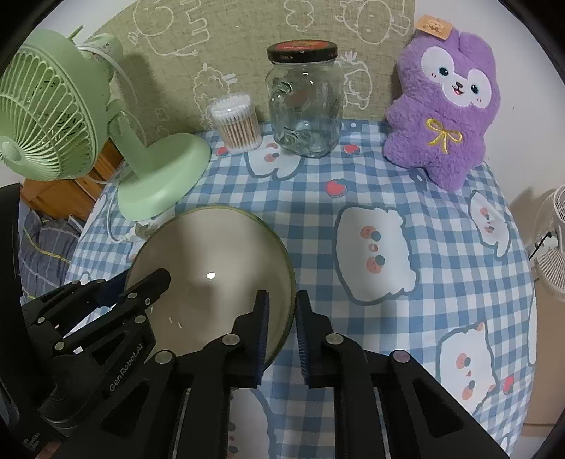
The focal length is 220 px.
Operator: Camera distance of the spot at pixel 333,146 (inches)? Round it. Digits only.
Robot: 10
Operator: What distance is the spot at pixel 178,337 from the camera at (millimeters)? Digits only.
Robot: 147
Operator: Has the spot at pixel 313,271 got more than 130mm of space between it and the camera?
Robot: Yes.
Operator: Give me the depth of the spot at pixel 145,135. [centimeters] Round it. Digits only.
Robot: 33
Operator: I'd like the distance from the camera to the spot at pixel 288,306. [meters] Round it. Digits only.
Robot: 0.11
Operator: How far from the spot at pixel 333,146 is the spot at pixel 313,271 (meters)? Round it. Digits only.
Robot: 0.17
